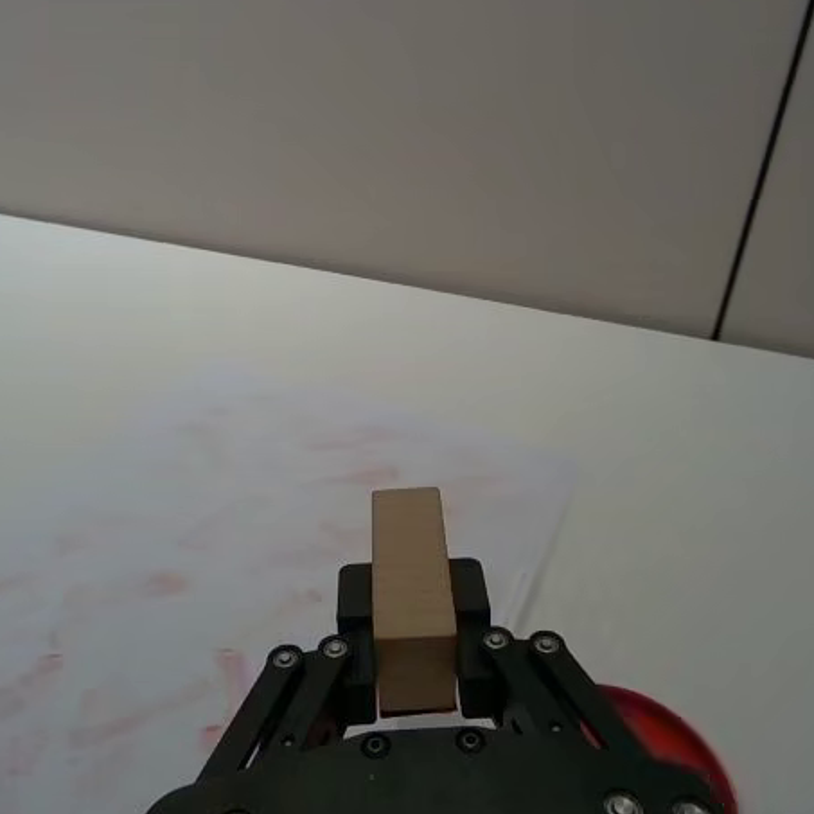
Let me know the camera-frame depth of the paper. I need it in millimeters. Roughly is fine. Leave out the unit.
277
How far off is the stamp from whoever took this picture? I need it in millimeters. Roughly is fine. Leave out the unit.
161
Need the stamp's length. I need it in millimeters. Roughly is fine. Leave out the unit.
51
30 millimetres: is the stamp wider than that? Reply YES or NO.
NO.
